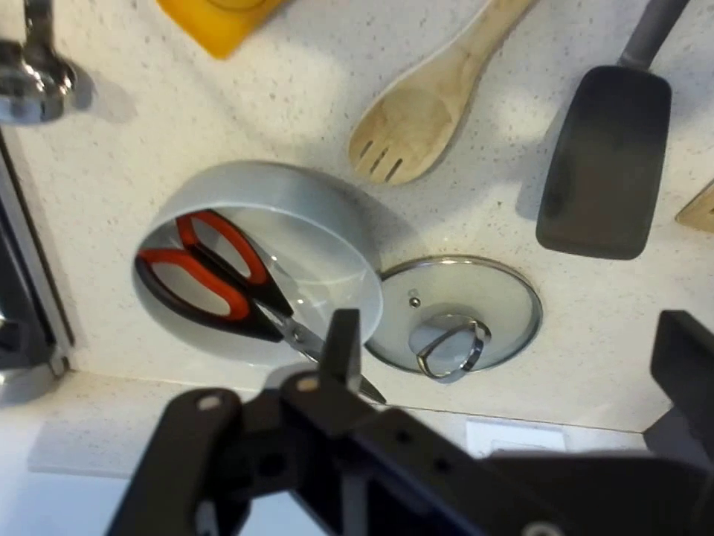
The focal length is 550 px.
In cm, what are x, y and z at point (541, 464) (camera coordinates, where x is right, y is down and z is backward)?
(3.2, 3.4, -9.2)

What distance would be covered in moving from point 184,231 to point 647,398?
53.0 cm

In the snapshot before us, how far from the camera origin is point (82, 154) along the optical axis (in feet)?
1.310

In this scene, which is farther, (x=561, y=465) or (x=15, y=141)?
(x=15, y=141)

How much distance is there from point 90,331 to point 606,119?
494 millimetres

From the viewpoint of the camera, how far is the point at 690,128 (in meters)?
0.349

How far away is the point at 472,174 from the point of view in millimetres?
390

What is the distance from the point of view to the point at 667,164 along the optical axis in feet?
1.221

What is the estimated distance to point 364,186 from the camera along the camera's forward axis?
0.404 metres

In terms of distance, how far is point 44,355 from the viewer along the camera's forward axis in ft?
1.727

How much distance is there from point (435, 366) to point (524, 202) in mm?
189

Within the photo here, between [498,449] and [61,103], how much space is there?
0.536 metres

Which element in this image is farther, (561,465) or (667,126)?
(667,126)

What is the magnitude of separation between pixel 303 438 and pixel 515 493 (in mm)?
49

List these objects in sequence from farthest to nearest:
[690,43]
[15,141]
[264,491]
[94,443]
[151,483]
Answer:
[94,443]
[15,141]
[690,43]
[264,491]
[151,483]

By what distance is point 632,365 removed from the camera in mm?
557

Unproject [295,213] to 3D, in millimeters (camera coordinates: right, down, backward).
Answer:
(-37, -34, -340)

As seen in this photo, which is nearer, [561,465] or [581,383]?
[561,465]

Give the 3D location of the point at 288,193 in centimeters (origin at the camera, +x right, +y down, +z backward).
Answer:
(-4.4, -4.8, -35.6)

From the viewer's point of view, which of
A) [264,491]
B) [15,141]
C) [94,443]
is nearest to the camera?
[264,491]

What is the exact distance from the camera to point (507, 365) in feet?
1.862

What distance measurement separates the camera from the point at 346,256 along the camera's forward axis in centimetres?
44.9

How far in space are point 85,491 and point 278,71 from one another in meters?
0.438
